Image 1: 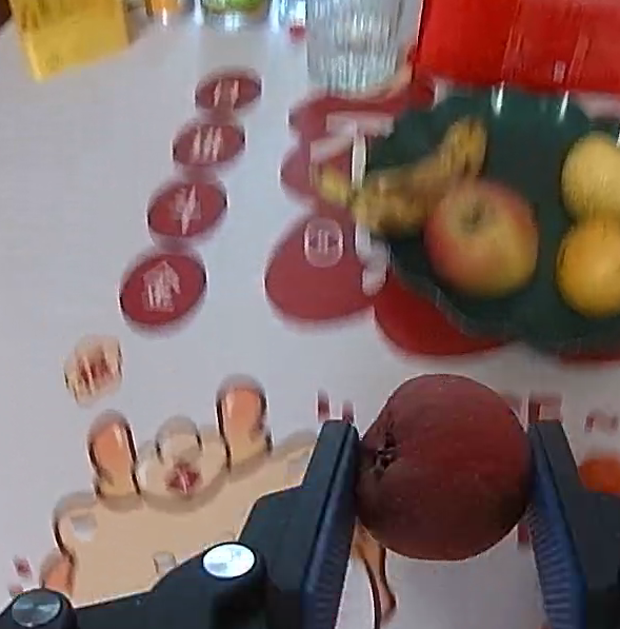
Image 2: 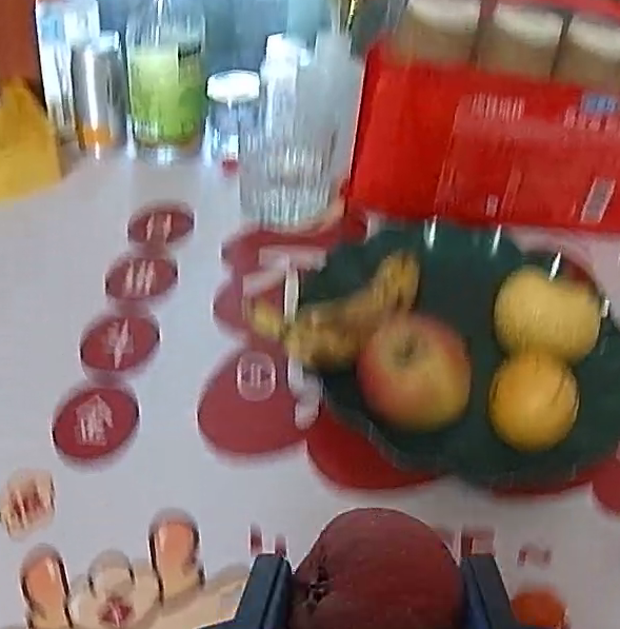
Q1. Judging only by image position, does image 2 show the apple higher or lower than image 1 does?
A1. Lower.

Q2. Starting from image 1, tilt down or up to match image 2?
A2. Up.

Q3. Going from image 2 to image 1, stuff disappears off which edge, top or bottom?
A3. Top.

